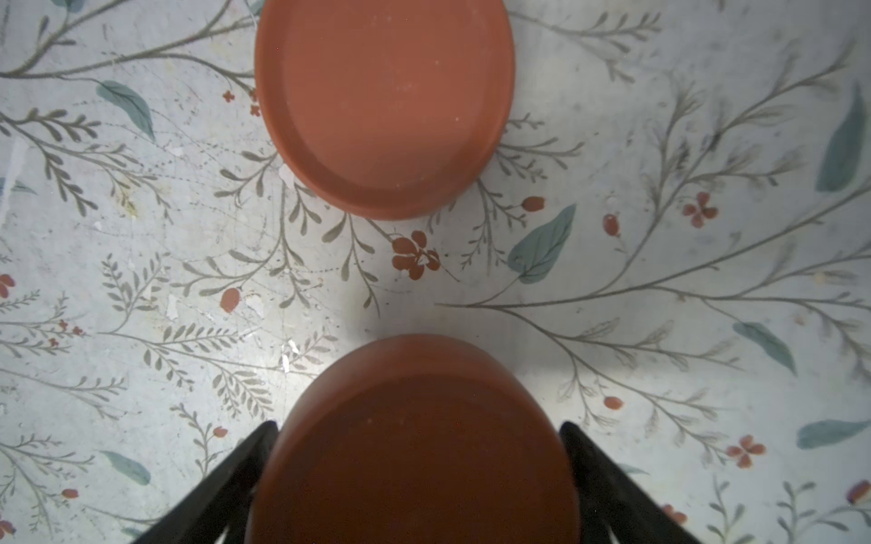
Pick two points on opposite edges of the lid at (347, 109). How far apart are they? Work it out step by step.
Real span ≈ 7.9 cm
Endpoints: (261, 109), (509, 109)
Apparent span = 509 − 261 = 248 px
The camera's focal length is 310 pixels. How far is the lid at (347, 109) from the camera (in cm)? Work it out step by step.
Distance from the camera = focal length × real span ÷ apparent span = 310 × 7.9 ÷ 248 = 9.9 cm
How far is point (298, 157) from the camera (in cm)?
10.1
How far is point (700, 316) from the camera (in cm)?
12.3
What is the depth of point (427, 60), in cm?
9.7
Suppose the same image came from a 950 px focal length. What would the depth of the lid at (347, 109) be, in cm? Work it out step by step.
Distance from the camera = focal length × real span ÷ apparent span = 950 × 7.9 ÷ 248 = 30.3 cm
